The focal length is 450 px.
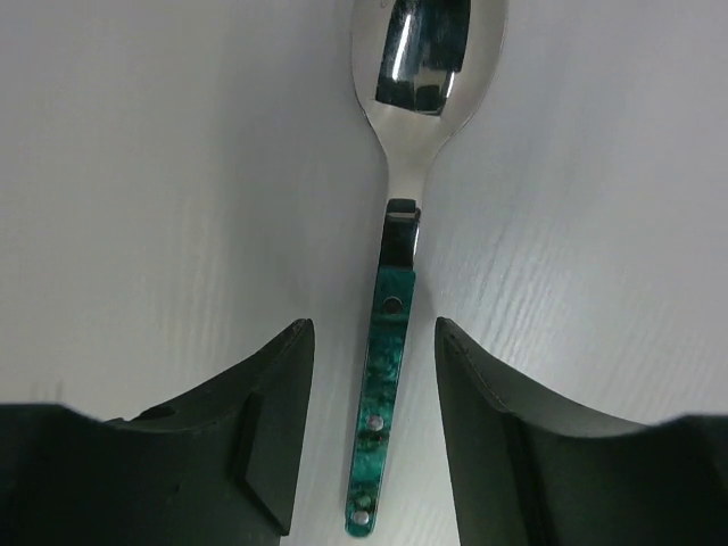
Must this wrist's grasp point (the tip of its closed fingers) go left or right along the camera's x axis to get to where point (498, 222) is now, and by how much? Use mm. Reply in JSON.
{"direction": "right", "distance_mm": 42}

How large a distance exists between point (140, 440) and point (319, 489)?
5.97 inches

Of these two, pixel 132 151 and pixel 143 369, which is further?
pixel 143 369

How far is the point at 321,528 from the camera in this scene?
18.3 centimetres

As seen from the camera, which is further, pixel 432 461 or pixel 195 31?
pixel 432 461

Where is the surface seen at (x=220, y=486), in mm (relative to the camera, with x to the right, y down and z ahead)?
(-21, 30, 62)

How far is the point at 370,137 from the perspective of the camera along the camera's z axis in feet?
0.46

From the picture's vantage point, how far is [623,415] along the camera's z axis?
169 mm

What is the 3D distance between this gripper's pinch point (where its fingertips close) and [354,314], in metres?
0.01

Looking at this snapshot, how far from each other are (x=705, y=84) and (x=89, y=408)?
23.8 cm

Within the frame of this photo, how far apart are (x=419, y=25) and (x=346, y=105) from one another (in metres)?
0.03

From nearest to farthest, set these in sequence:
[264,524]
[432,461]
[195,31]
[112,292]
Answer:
1. [264,524]
2. [195,31]
3. [112,292]
4. [432,461]

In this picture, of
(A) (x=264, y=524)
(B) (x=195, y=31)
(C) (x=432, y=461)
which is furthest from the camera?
(C) (x=432, y=461)

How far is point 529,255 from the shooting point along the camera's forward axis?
0.493ft

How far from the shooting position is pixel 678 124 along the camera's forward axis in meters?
0.14

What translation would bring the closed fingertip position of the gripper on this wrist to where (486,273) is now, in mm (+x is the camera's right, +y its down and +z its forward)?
(39, -19, 3)

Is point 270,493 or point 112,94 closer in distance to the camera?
point 270,493

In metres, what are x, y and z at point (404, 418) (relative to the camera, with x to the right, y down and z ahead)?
(0.013, 0.055, 0.169)

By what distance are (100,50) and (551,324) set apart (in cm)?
17.0

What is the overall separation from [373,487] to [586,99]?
156 millimetres

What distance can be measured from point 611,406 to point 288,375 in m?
0.13

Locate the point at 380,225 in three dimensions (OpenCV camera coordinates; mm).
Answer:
(4, -16, 147)

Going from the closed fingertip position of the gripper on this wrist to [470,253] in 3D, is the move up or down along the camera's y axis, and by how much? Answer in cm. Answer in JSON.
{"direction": "up", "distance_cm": 2.6}

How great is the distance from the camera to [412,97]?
5.14 inches

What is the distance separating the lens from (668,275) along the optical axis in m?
0.15

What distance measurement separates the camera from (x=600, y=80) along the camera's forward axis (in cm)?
13.4

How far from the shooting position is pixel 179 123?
0.448 feet
